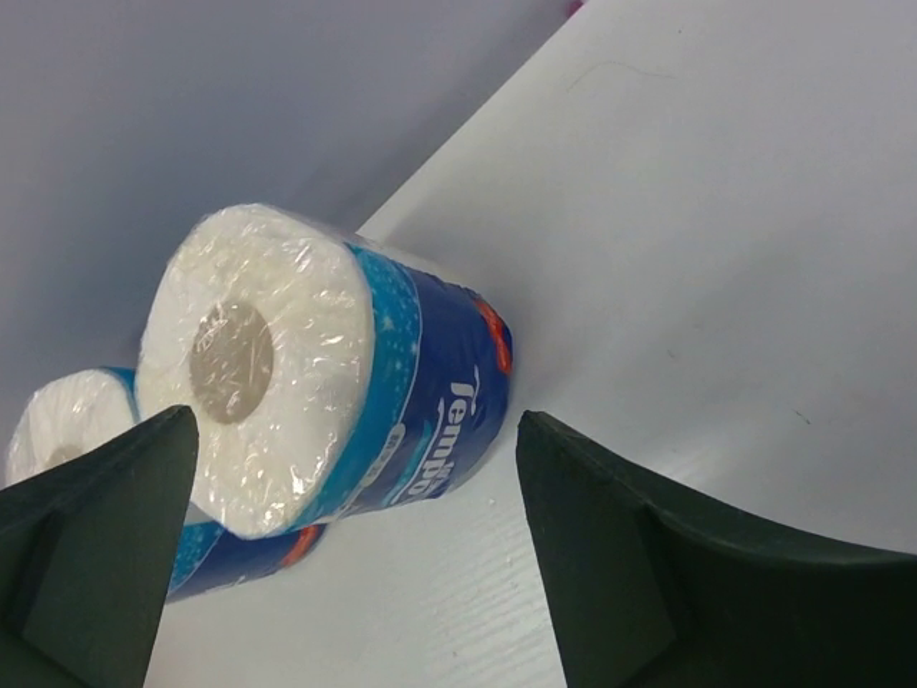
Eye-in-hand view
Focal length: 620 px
the plastic-wrapped blue-and-white roll at x=79, y=414 lateral displacement from the jaws ... left by 11.4 centimeters
fingers to the plastic-wrapped blue-and-white roll at x=79, y=414 forward along the gripper's pointing direction ... 5.7 centimeters
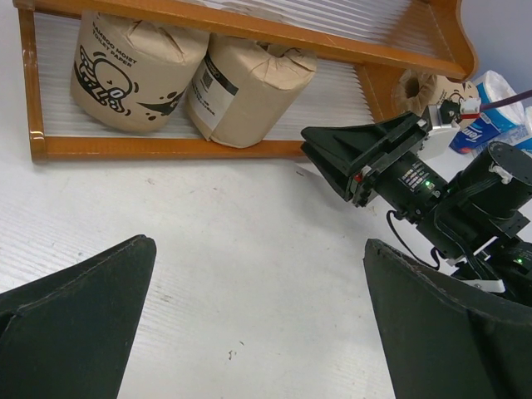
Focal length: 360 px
the roll at x=138, y=56 lateral displacement from the jaws ... left by 9.6 centimeters
fingers to the roll at x=138, y=56 forward along the gripper's pointing direction ... 17.5 centimeters
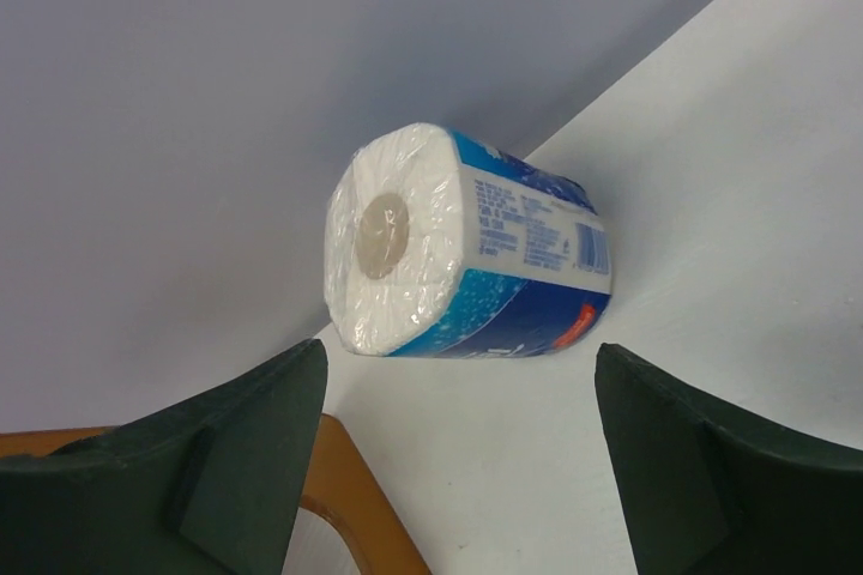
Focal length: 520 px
fingers to the plastic-wrapped blue-and-white roll at x=469, y=266 forward along the gripper's pointing direction ... 5.3 centimeters
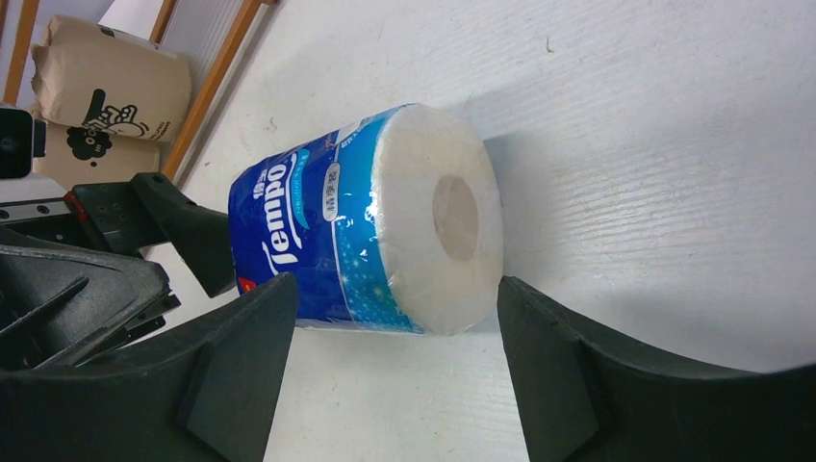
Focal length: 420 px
fingers to the roll at x=367, y=211 forward along the gripper's pointing direction ... 2.4 centimeters
